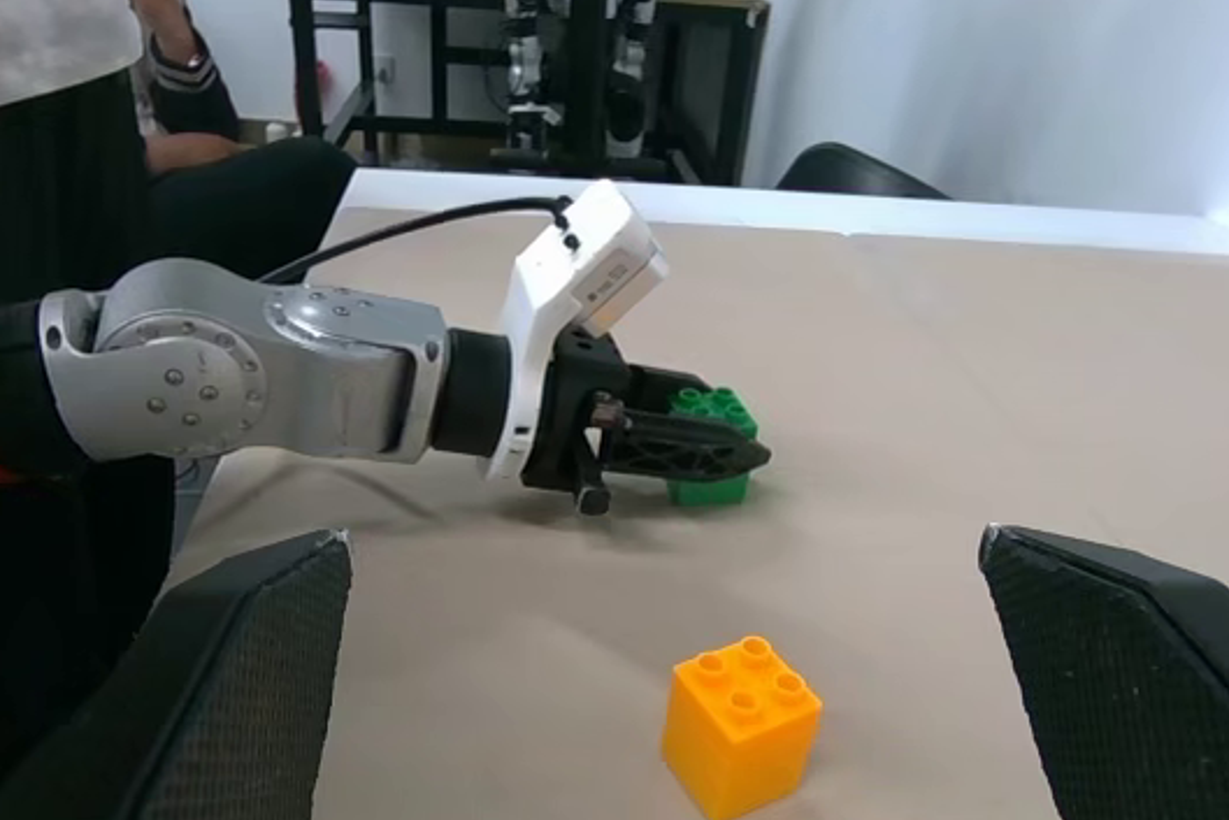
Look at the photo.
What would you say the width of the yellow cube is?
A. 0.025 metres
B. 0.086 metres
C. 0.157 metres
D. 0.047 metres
D
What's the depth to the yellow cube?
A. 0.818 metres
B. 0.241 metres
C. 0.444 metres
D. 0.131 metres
B
